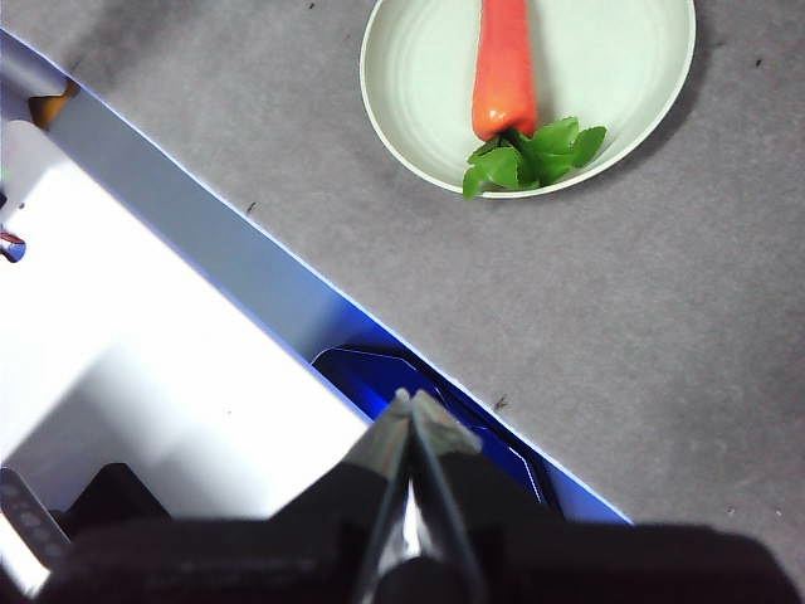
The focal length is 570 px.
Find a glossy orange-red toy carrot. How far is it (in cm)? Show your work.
Pixel: (505, 101)
Endpoints: (477, 71), (531, 65)
Size in the image = √((531 - 477)² + (71 - 65)²) = 54 px
Real size ≈ 3.2 cm
Distance = focal length · real size / size in the image = 570 · 3.2 / 54 = 33.8 cm
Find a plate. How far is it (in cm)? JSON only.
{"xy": [610, 57], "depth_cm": 35.3}
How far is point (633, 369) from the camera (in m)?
0.317
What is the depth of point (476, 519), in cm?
7.9
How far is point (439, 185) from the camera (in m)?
0.346
